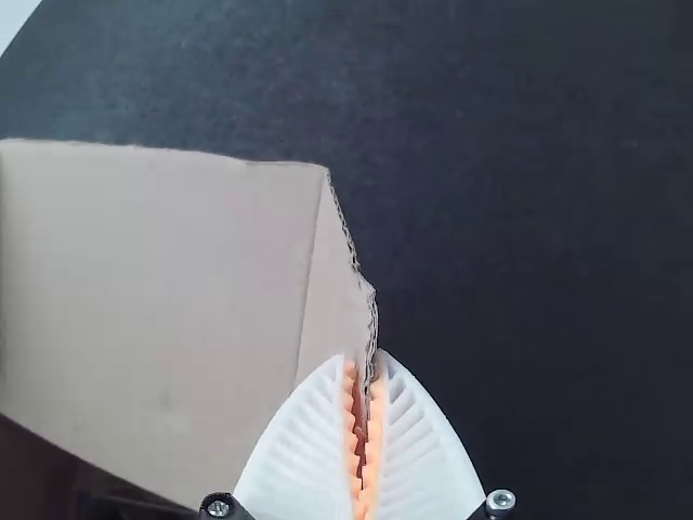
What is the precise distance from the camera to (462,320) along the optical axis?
0.302 meters

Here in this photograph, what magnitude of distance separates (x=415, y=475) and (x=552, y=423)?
0.600 ft

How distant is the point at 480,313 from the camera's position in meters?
0.302

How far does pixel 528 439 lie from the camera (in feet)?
0.884

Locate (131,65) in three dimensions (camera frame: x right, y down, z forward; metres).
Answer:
(-0.190, -0.177, 0.448)

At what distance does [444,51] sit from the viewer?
38.4 cm

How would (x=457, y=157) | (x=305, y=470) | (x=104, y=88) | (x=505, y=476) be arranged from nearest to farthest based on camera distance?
1. (x=305, y=470)
2. (x=505, y=476)
3. (x=457, y=157)
4. (x=104, y=88)

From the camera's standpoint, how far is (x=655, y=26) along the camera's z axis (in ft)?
1.200

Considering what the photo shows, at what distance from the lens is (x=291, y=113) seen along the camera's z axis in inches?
15.21

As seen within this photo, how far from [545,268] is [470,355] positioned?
0.063m

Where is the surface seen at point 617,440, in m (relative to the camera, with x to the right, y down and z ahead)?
(0.131, 0.083, 0.259)

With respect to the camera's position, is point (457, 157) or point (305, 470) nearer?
point (305, 470)

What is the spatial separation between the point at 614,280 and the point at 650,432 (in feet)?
0.283

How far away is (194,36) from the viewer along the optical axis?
0.446m

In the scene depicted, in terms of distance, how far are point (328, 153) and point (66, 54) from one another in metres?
0.328

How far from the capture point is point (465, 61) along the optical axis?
0.376 meters

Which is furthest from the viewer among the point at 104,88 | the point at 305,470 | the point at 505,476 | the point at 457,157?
the point at 104,88

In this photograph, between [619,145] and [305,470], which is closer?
[305,470]

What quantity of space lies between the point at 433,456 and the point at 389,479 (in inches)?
0.43

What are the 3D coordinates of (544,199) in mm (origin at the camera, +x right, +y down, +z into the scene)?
(107, -41, 322)

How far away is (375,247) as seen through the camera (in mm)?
330

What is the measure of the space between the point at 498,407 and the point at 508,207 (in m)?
0.113

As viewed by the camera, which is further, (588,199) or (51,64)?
(51,64)
